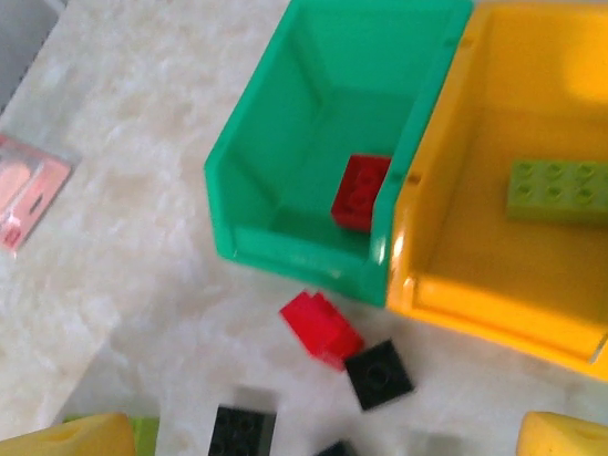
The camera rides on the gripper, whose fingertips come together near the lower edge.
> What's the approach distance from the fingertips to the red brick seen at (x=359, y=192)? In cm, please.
21.1 cm ahead.
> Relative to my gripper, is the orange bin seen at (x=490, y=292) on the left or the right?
right
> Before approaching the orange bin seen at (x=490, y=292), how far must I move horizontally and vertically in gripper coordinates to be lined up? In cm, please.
You'd move 8.4 cm right and 3.3 cm down.
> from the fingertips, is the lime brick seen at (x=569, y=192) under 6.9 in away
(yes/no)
no
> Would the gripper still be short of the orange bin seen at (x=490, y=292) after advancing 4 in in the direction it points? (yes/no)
yes
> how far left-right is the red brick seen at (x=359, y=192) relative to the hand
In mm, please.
That's 24 mm right.
